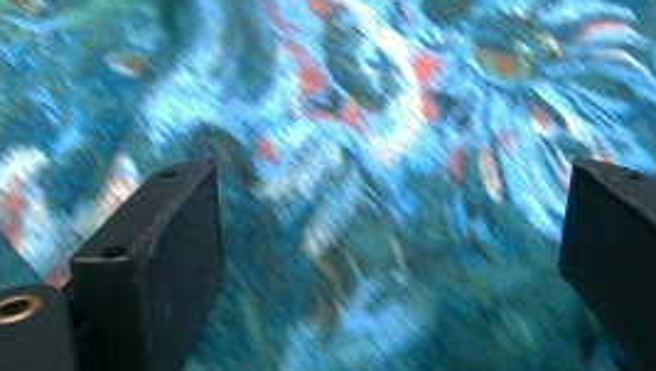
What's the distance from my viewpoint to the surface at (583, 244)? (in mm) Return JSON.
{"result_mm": 95}
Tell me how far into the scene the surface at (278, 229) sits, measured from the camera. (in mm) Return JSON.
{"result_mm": 128}
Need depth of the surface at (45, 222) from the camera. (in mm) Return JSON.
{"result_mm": 121}
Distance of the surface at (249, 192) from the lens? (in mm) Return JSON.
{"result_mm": 130}
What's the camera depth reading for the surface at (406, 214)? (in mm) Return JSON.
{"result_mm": 133}
